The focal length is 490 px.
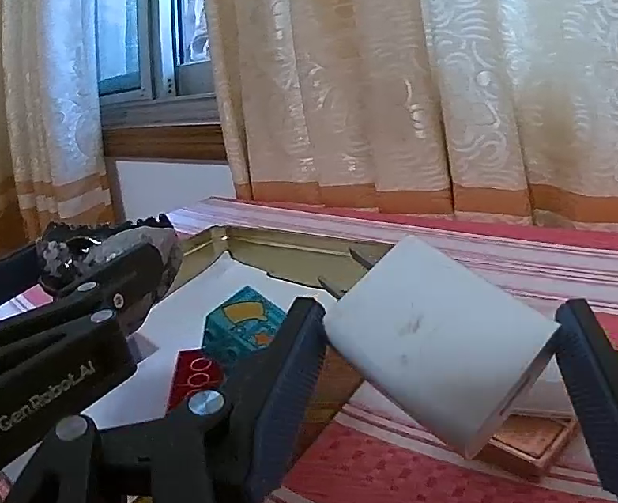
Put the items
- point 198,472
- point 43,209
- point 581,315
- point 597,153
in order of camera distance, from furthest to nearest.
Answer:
point 43,209 → point 597,153 → point 581,315 → point 198,472

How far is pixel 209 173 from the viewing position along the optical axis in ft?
2.71

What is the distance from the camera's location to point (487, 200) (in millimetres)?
498

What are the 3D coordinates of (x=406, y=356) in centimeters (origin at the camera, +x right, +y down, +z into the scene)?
(2.1, 2.4, 10.6)

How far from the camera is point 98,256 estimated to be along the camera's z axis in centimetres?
19.7

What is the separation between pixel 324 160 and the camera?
60.7 cm

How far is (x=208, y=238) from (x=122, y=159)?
65.2 centimetres

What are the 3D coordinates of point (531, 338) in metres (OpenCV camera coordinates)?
(0.047, 0.020, 0.097)

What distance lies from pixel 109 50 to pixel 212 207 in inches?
20.42

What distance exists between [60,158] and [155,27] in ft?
1.06

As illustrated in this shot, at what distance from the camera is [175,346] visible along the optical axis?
345mm

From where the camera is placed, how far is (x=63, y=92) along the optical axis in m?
0.85

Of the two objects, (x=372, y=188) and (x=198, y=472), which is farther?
(x=372, y=188)

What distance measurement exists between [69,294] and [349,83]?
469 mm

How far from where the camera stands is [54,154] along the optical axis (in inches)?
34.39

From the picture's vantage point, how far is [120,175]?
3.299 ft

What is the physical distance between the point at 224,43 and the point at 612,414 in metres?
0.67

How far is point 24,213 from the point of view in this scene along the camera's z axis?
1.04m

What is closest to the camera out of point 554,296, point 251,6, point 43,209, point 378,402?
point 378,402

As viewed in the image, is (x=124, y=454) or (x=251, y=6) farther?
(x=251, y=6)

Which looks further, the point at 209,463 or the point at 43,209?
the point at 43,209

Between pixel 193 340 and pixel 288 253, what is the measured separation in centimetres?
11.5

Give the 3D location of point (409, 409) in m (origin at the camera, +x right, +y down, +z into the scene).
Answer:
(0.021, 0.035, 0.103)
